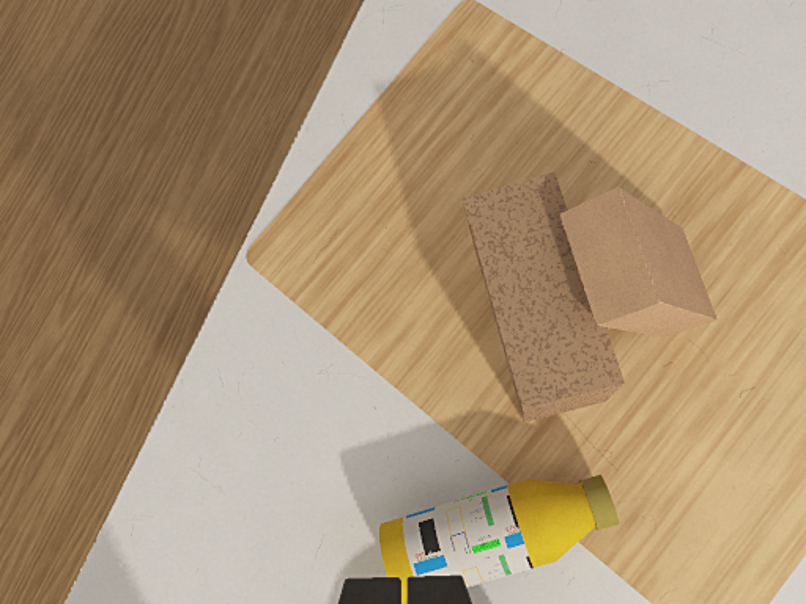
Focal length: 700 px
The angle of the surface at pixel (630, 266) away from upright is 63 deg.
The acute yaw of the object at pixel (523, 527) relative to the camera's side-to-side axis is 16 deg.
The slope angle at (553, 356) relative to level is 0 deg.
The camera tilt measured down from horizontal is 73 deg.
